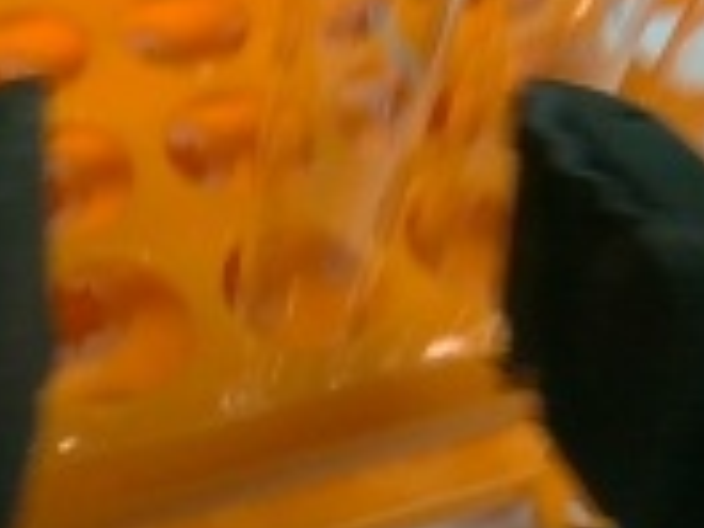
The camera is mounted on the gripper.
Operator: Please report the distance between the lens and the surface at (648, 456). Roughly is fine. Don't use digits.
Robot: eight centimetres
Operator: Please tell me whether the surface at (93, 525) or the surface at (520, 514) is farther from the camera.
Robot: the surface at (520, 514)
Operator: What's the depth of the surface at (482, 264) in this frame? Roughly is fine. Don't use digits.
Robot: fourteen centimetres
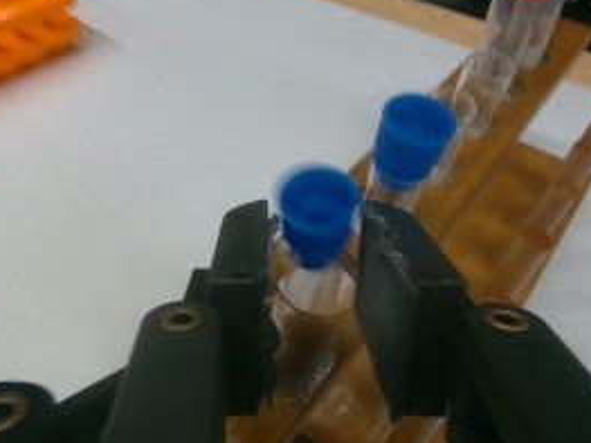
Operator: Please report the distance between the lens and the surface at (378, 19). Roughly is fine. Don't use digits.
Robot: forty-one centimetres
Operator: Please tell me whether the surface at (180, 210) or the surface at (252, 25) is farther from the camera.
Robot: the surface at (252, 25)
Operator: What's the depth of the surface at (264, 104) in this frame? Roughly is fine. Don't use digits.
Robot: thirty-two centimetres
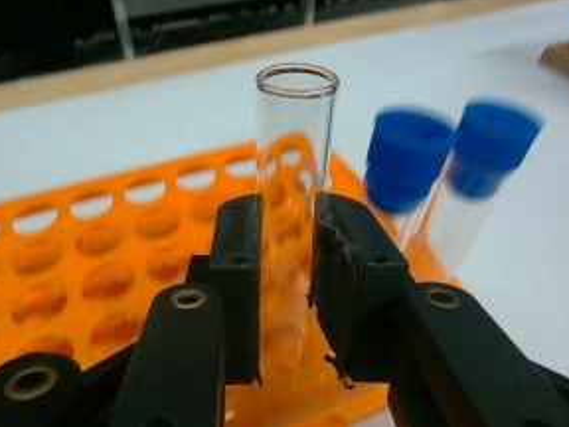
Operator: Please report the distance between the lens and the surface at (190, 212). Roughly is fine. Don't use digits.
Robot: seventeen centimetres
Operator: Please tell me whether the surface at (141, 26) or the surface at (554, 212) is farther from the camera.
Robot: the surface at (141, 26)
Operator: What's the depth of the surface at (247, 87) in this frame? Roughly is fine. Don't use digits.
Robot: thirty-five centimetres
